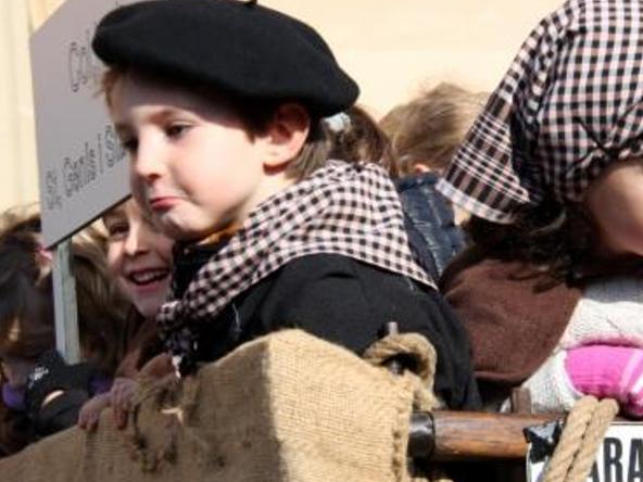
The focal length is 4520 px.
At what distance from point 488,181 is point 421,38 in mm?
7322

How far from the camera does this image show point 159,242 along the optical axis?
24.3 feet

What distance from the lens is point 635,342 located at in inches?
210

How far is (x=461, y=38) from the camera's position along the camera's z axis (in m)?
12.9

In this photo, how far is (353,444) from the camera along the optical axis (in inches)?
179

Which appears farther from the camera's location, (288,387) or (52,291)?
(52,291)

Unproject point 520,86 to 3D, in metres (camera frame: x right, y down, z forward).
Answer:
(0.24, -0.19, 5.53)

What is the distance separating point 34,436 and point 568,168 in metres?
2.71

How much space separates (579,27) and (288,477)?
112cm

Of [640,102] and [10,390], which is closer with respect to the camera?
[640,102]

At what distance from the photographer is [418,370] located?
4711 millimetres

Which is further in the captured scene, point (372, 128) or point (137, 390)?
point (372, 128)

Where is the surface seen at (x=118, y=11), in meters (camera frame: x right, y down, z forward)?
(-0.25, -0.28, 5.48)

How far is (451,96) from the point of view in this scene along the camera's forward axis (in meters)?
8.27

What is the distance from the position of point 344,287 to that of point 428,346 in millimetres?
271

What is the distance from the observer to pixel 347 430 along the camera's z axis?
455 cm

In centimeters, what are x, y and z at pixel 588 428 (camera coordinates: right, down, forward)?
(29, 20, 483)

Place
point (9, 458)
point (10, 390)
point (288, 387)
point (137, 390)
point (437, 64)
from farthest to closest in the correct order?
1. point (437, 64)
2. point (10, 390)
3. point (9, 458)
4. point (137, 390)
5. point (288, 387)

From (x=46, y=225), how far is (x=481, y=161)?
314 cm

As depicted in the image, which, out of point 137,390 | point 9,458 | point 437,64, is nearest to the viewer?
point 137,390

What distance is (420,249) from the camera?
5867mm

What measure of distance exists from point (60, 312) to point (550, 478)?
3.55 m

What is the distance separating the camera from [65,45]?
332 inches
